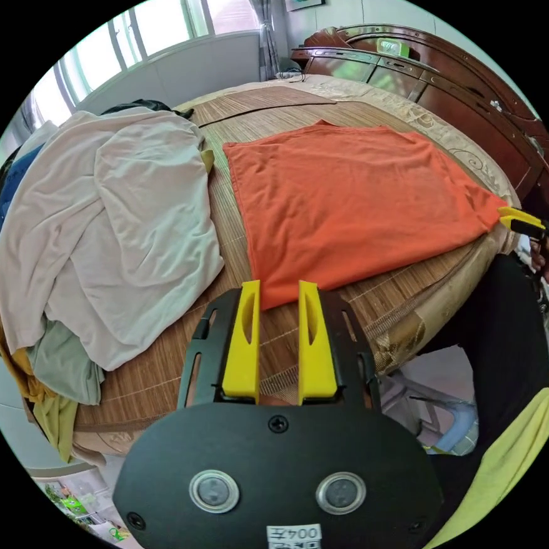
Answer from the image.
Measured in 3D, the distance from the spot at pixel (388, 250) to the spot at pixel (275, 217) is 14.5 centimeters.
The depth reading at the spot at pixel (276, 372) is 15.2 centimeters.
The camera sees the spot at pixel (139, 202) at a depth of 20.2 centimeters.
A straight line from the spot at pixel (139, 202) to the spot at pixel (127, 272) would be 10.3 centimeters long.
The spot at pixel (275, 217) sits 22.0 centimeters from the camera.
